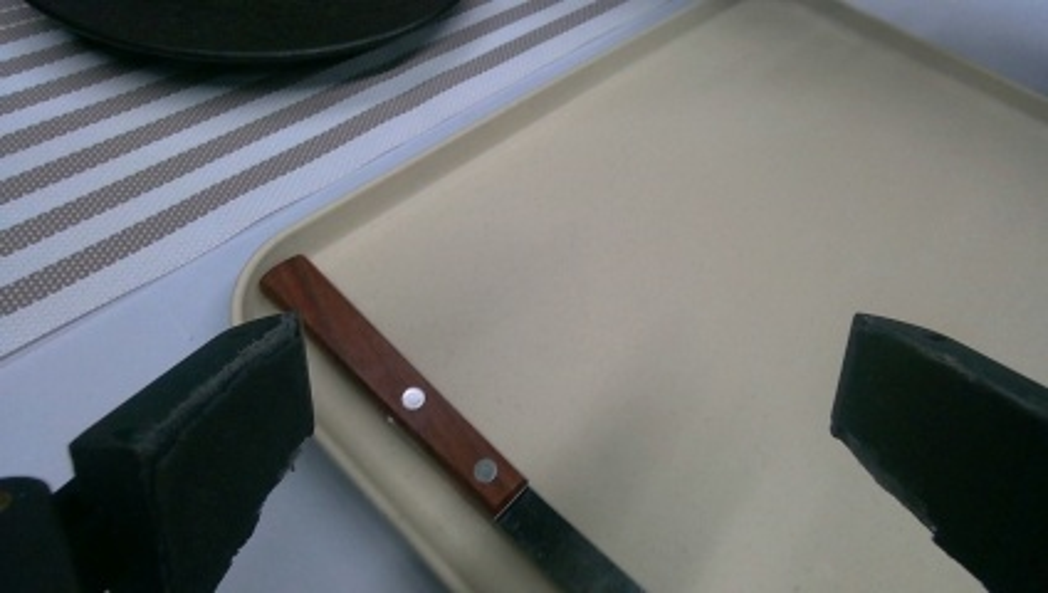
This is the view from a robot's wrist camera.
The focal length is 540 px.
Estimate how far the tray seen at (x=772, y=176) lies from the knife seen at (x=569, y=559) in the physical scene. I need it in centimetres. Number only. 18.8
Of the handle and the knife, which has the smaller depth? knife
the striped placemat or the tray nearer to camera striped placemat
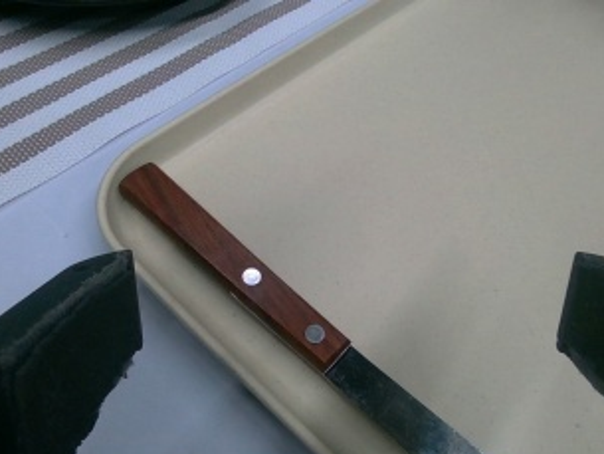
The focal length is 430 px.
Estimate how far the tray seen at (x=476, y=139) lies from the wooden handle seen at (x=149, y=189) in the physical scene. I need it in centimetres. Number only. 14.4
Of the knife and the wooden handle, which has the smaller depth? knife
